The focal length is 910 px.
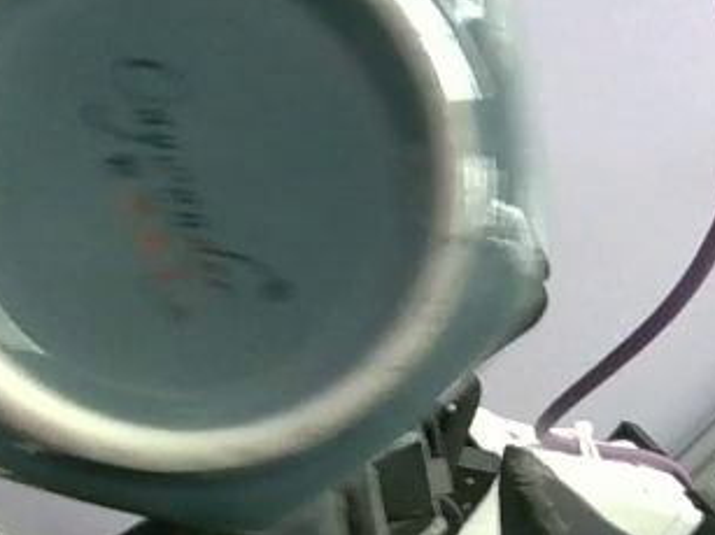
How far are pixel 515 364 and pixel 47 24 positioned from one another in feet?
2.344

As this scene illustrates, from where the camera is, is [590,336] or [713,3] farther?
[590,336]

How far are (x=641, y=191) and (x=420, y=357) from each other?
0.696 m

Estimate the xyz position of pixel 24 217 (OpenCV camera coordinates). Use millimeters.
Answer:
(-33, -5, 91)

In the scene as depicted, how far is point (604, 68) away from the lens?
2.364 ft

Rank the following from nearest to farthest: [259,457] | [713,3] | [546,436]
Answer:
[259,457]
[546,436]
[713,3]

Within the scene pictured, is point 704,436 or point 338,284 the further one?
point 704,436

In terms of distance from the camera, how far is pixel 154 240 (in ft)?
0.308

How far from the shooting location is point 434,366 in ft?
0.293

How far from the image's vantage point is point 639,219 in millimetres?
748

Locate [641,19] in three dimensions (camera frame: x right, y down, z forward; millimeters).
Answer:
(219, -189, 715)

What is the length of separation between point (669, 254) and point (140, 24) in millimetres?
725

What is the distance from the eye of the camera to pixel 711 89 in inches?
28.75

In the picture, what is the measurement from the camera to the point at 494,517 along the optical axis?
0.394 meters

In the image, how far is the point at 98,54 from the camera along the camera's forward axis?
0.089 meters

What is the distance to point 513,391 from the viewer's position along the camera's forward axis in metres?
0.779

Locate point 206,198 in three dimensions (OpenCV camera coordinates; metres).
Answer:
(-0.015, -0.007, 0.093)

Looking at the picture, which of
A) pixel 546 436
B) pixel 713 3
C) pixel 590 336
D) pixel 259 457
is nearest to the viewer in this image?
pixel 259 457

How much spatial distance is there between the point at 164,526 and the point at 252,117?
49 mm

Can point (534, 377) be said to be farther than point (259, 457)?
Yes

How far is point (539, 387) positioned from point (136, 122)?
28.35 inches

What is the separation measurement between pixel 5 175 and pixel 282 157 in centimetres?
2.7

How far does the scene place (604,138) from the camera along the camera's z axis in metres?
0.733
